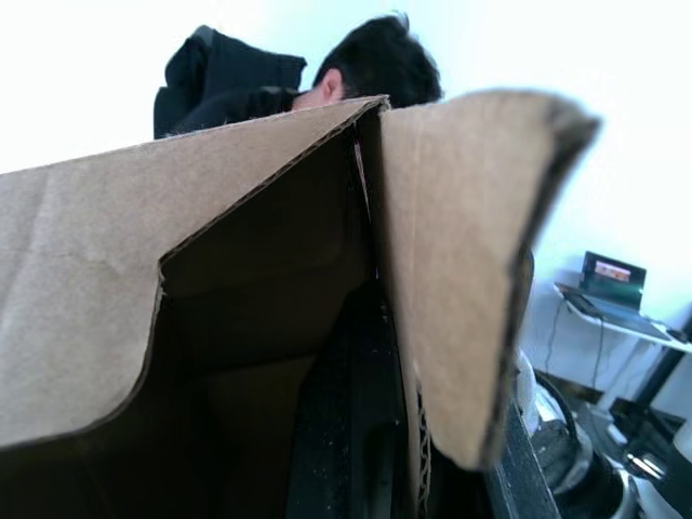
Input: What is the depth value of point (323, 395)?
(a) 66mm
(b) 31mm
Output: a
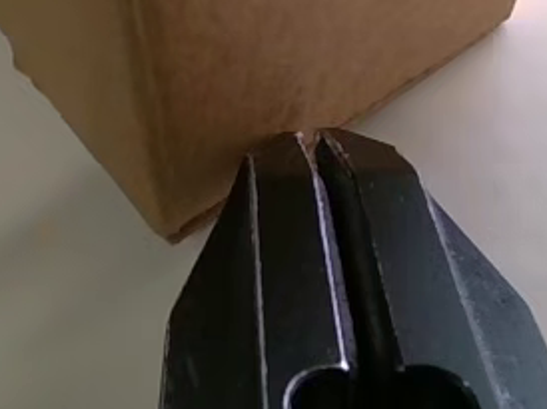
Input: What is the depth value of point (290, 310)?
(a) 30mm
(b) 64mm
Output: b
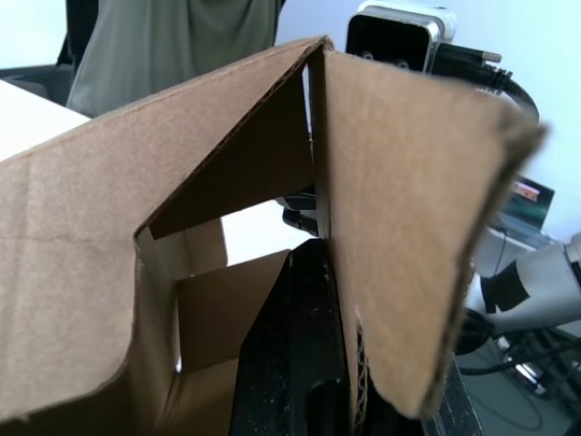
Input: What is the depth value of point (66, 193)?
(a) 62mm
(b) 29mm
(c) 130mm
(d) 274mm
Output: a
